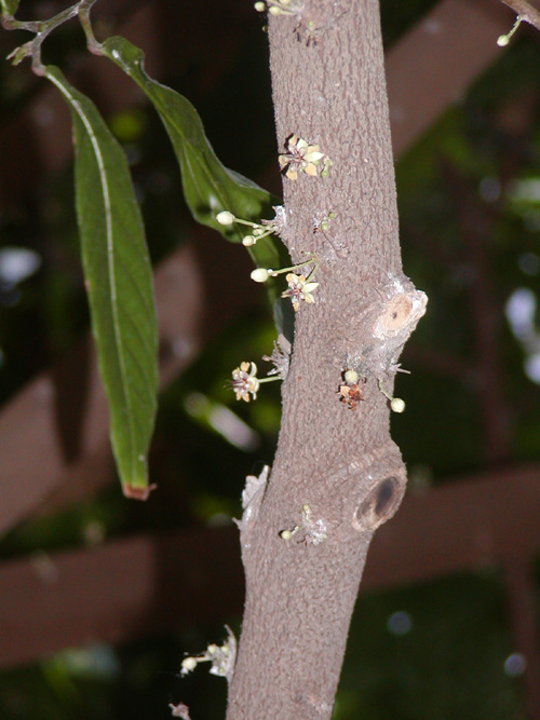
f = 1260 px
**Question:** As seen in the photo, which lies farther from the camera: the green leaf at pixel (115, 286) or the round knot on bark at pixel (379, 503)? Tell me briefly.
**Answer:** My answer is the green leaf.

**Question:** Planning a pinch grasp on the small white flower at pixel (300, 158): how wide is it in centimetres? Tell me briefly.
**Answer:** 1.5 cm, roughly.

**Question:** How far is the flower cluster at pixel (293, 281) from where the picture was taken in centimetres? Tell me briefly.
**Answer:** Maybe 42.4 cm.

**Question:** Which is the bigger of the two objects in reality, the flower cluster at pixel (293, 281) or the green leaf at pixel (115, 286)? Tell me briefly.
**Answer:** The green leaf is physically larger.

